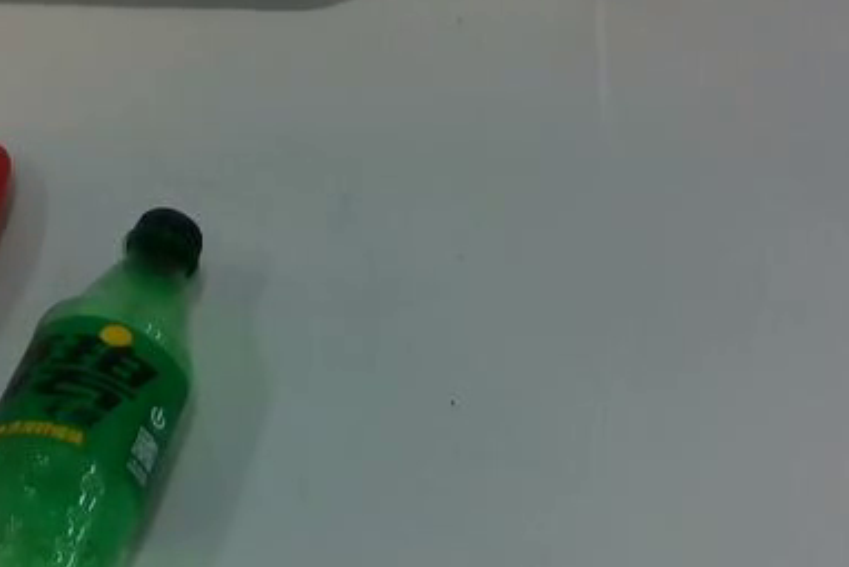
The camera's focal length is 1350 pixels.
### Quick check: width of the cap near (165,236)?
2.7 cm

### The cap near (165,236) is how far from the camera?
54.3 cm

